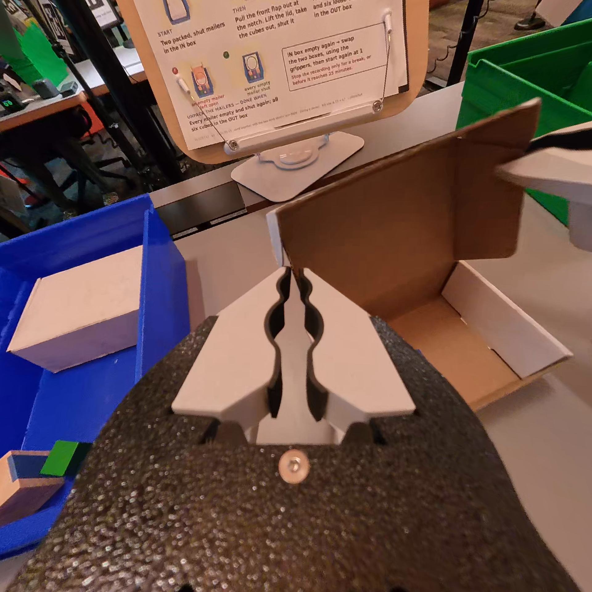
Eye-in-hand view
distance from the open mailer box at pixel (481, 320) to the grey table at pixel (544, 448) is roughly 10.3 centimeters
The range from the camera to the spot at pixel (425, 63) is 31.6 centimeters.
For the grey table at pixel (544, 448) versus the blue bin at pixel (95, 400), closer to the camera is the grey table.
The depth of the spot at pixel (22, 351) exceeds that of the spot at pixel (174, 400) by 19.5 centimeters.
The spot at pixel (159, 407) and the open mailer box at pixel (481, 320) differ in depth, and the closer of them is the spot at pixel (159, 407).
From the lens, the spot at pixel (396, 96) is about 32.7 centimeters away.
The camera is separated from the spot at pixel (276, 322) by 10.2 centimeters.
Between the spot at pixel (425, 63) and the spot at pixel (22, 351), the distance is 57.7 centimeters.
